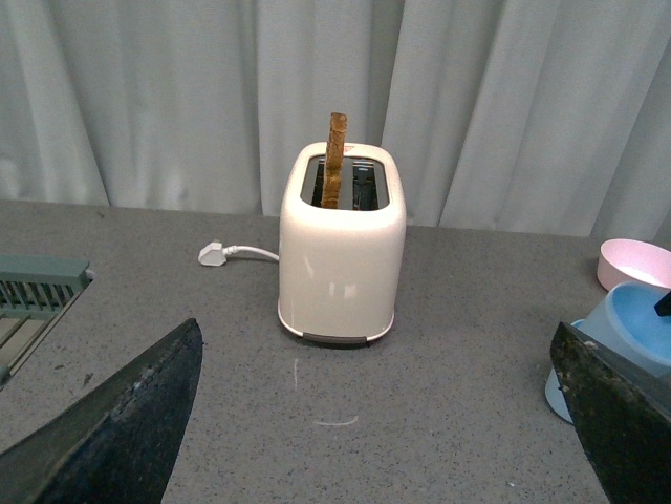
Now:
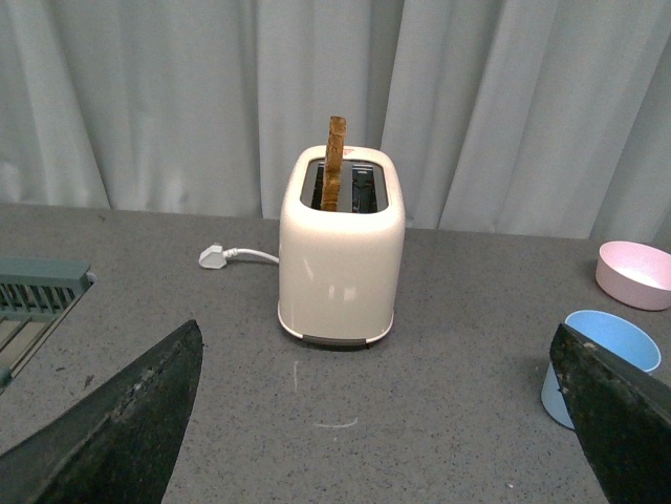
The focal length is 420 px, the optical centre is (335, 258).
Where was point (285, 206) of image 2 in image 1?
[285, 203]
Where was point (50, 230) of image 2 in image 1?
[49, 227]
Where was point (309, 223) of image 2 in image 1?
[310, 220]
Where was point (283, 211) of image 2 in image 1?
[283, 208]
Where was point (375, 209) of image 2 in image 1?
[376, 206]
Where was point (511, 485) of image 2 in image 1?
[512, 484]
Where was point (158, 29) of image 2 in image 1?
[157, 25]
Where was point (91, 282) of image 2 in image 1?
[90, 280]
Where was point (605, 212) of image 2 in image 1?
[606, 210]
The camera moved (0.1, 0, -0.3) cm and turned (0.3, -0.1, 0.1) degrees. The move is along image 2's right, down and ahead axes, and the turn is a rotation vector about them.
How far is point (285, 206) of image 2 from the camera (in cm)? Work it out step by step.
Same point in image 1: (285, 203)
Lens distortion: small
With the camera's turn undone = (285, 203) rotated by (-0.3, 0.1, -0.1) degrees = (286, 205)
Shift in x = 286 - 285 = 1 px, too small to triangulate
Depth by eye ~ 42.0 cm
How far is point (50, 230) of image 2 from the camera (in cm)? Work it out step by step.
Same point in image 1: (49, 227)
Lens distortion: small
With the camera's turn undone = (49, 227) rotated by (-0.3, 0.1, -0.1) degrees = (50, 230)
Shift in x = 50 - 50 = 0 px, too small to triangulate
Depth by eye ~ 66.9 cm
